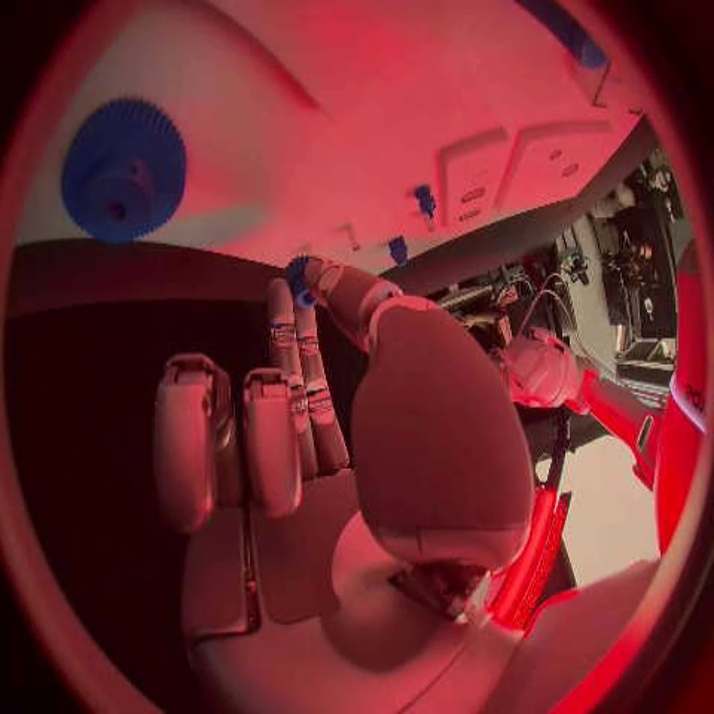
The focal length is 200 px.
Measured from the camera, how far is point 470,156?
0.319 feet

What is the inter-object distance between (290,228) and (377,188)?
70 mm

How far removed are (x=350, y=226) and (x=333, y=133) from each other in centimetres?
8.9

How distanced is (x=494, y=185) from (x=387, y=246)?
0.428 ft

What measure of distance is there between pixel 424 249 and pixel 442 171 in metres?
0.15

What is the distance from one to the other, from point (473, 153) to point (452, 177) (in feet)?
0.08

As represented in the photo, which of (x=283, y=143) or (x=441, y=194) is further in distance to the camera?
(x=441, y=194)

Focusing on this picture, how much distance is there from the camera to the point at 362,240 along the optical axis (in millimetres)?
196

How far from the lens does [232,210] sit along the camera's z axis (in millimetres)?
101

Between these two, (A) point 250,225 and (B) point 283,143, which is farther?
(A) point 250,225

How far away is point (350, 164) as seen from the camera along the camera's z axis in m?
0.10

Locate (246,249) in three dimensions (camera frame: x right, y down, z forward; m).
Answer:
(-0.086, -0.071, 0.142)

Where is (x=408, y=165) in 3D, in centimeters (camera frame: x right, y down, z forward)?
(3.9, -10.5, 11.1)

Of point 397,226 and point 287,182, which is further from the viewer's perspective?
point 397,226

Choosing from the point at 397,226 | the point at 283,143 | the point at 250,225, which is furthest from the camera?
the point at 397,226

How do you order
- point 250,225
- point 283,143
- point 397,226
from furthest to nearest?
point 397,226 → point 250,225 → point 283,143

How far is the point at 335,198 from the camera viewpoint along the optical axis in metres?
0.13

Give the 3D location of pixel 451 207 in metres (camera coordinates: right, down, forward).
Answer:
(0.096, -0.114, 0.158)

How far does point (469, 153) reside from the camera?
95 millimetres

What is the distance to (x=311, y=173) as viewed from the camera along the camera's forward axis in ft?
0.33

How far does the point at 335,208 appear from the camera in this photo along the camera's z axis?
138 mm

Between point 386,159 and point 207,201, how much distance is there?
110 mm

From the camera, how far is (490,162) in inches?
4.03
